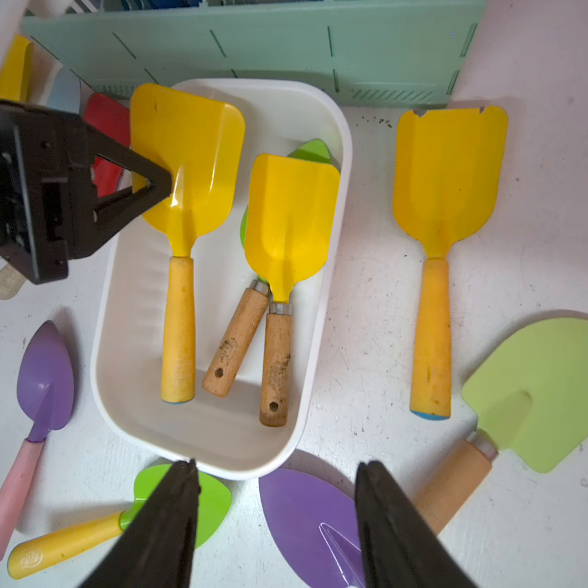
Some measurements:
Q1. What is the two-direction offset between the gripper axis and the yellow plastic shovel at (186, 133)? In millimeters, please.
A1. It's 68 millimeters to the left and 78 millimeters up.

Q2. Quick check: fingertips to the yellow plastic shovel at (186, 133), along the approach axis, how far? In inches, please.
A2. 7.2 inches from the fingertips.

